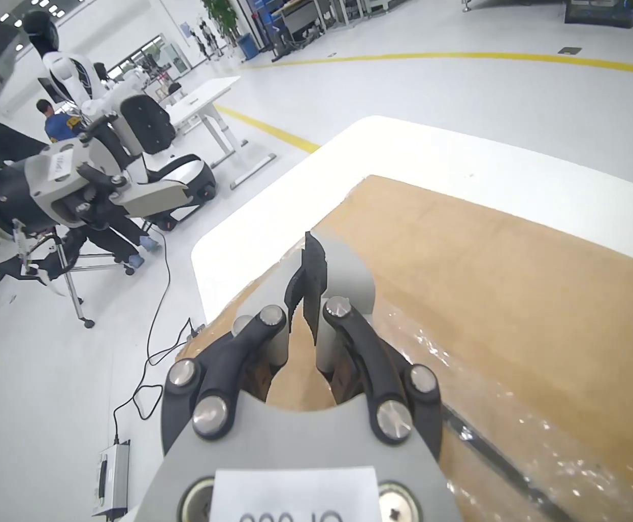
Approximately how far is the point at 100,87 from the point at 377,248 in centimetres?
214.4

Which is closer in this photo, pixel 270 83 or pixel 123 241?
pixel 123 241

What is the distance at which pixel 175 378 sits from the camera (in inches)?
2.63

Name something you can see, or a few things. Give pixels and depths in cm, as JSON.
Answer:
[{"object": "box", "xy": [473, 266], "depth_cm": 14.0}]

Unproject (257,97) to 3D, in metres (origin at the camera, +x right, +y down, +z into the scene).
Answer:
(-0.857, -2.321, 3.302)

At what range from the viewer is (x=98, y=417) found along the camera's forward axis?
3.890 ft

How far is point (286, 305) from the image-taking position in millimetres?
91

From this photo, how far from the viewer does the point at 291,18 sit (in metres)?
4.069

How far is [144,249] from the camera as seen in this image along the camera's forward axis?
2.031m

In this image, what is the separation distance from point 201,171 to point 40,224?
1.930 metres

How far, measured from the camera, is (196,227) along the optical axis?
73.85 inches

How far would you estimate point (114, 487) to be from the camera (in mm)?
885

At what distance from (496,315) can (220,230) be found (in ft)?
1.911

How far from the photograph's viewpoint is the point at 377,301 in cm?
15.3

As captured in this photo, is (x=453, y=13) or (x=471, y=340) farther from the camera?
(x=453, y=13)

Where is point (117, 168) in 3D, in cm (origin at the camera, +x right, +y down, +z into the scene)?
(-19.5, -8.9, 22.1)

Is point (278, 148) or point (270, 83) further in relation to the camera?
point (270, 83)

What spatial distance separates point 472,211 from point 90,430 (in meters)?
1.859
